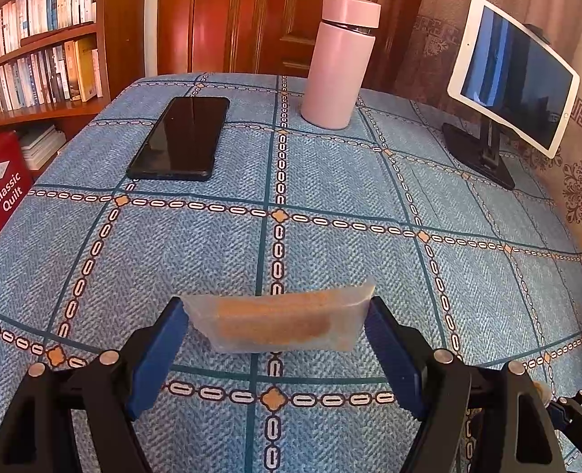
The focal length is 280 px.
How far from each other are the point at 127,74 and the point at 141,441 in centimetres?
90.4

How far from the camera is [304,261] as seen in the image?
182 mm

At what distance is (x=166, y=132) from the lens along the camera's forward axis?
0.24m

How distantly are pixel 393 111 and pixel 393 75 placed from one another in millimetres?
523

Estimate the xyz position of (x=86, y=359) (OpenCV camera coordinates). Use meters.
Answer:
(-0.109, 0.068, 0.109)

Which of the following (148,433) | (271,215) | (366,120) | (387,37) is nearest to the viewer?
(148,433)

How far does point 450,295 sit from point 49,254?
0.30 m

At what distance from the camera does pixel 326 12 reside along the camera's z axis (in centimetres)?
21.7

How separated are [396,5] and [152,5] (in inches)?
30.47

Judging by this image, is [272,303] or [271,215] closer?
[272,303]

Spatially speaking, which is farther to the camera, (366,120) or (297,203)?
(366,120)

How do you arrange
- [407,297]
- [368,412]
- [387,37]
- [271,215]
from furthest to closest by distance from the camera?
[387,37] > [271,215] > [407,297] > [368,412]

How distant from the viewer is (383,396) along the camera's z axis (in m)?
0.13

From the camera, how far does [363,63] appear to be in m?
0.26

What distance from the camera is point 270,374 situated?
5.16 inches

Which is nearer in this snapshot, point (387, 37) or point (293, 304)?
point (293, 304)

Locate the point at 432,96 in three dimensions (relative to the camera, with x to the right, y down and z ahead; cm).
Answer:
(35.6, -34.2, 55.9)

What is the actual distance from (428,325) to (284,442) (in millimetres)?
118

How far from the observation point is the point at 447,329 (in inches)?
6.48

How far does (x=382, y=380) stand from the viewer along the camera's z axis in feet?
0.45

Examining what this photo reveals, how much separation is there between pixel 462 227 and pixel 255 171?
208mm

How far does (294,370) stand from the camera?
135 mm

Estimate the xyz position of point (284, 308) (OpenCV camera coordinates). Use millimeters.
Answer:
(-2, 29, 107)
